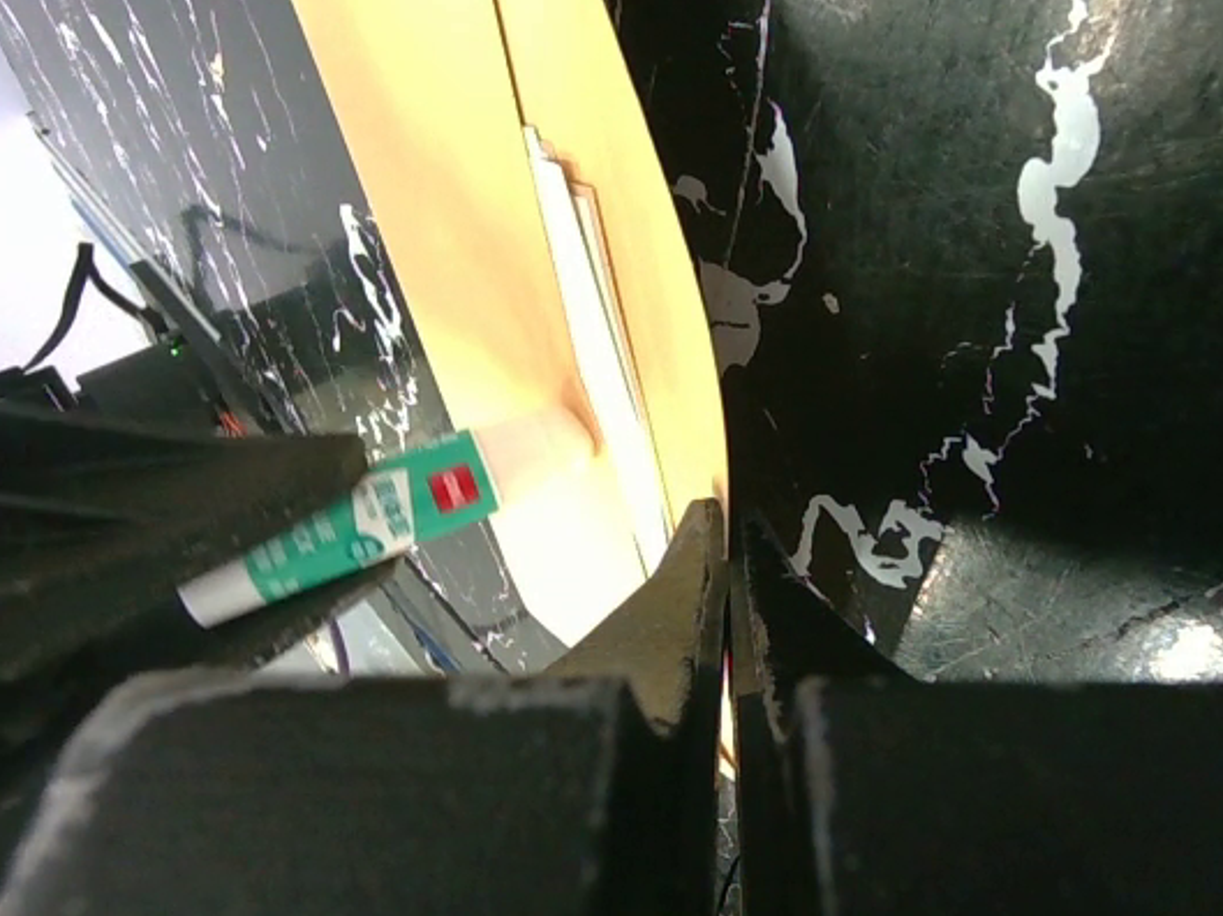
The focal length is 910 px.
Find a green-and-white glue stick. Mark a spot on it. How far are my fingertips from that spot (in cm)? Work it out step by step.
Where the fingertips would meet: at (726, 521), depth ~ 14.9 cm
Green-and-white glue stick: at (428, 491), depth ~ 17.9 cm
Ahead = object depth - fingertip depth = 17.9 - 14.9 = 3.0 cm
Right of the fingertips ~ -5.9 cm
Down from the fingertips ~ -0.2 cm
Straight-line distance = sqrt(ahead**2 + right**2 + down**2) = sqrt(3.0**2 + (-5.9)**2 + (-0.2)**2) = 6.6 cm
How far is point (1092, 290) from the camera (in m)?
0.09
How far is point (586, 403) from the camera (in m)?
0.19
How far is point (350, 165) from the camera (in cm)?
23.0
